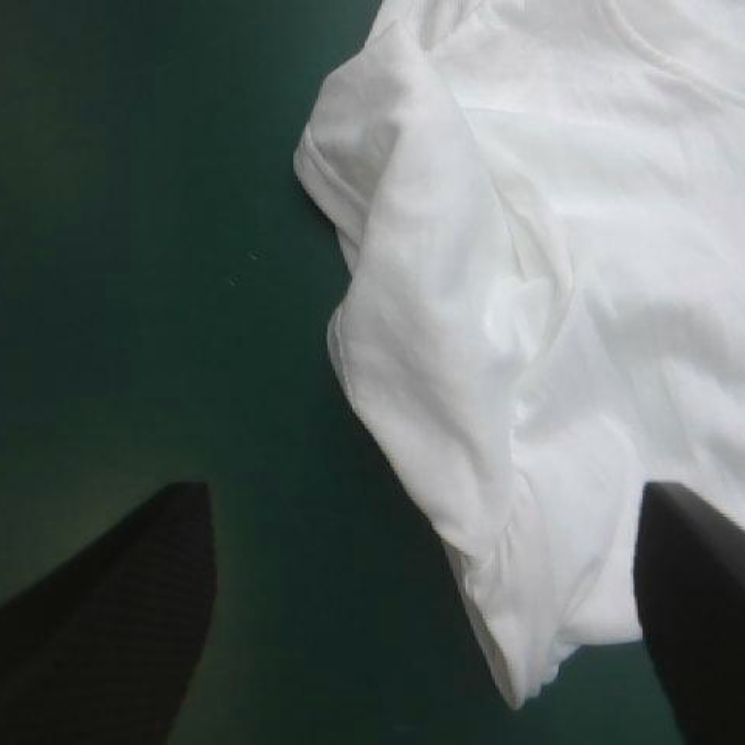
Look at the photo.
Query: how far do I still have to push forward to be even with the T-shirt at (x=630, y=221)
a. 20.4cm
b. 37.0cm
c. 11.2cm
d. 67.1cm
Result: a.
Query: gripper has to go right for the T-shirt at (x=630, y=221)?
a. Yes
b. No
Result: a.
